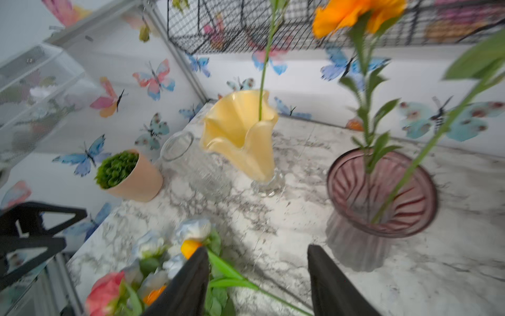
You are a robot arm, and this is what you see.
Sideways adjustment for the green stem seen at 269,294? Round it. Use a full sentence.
The lateral shift required before the jaws line up with the green stem seen at 269,294 is 3 centimetres to the right.
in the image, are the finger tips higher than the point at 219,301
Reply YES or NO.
YES.
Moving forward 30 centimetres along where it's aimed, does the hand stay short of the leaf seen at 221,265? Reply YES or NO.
NO
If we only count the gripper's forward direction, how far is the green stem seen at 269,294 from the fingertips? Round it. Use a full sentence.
Along the gripper's pointing direction, the green stem seen at 269,294 lies ahead of the fingertips by 13 centimetres.
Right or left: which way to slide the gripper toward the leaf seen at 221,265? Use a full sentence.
The lateral correction needed for the leaf seen at 221,265 is to the left.
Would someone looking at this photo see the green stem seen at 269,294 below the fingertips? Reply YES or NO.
YES.
